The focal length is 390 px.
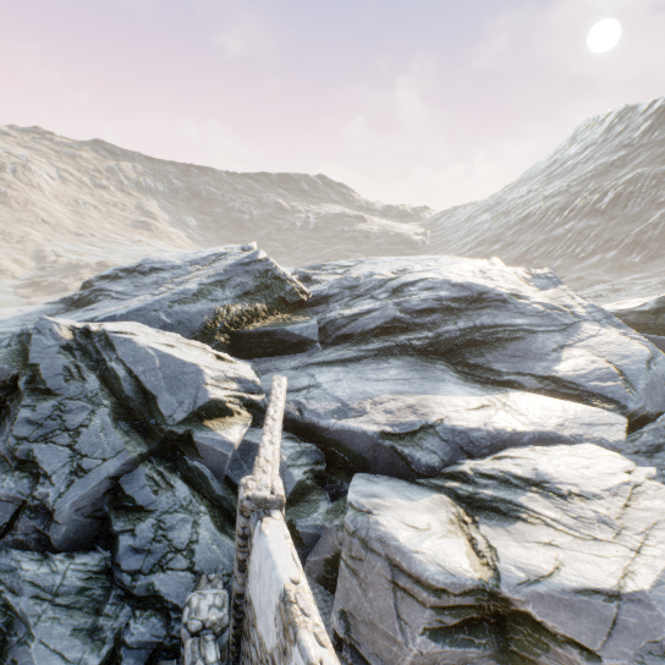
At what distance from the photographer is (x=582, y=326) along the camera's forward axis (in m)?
15.7

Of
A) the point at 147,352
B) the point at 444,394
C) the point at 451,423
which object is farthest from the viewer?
the point at 444,394

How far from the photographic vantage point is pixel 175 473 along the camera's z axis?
8.58 meters

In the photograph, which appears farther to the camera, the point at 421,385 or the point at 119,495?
the point at 421,385

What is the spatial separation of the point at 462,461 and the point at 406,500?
1.95 meters

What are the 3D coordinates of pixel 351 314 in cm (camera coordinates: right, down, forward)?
(77, -73, 1611)

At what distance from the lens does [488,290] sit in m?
16.7

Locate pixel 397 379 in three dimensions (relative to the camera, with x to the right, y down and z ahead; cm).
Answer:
(217, 156, 1304)

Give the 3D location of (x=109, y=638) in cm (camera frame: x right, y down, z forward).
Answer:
(-381, 522, 669)

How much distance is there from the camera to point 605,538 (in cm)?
672

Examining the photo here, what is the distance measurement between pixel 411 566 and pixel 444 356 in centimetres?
927

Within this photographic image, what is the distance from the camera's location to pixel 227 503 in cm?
865

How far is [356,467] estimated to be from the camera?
411 inches

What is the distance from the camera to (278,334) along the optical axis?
582 inches

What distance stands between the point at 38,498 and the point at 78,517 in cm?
80

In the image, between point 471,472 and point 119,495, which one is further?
point 471,472

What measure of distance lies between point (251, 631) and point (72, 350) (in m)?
7.29

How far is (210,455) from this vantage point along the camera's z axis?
8641 mm

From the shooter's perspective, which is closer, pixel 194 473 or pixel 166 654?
pixel 166 654

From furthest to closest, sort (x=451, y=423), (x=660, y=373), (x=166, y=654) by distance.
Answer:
1. (x=660, y=373)
2. (x=451, y=423)
3. (x=166, y=654)

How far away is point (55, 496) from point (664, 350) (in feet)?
74.7

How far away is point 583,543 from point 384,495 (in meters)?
3.74

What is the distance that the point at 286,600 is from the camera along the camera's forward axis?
15.9 feet
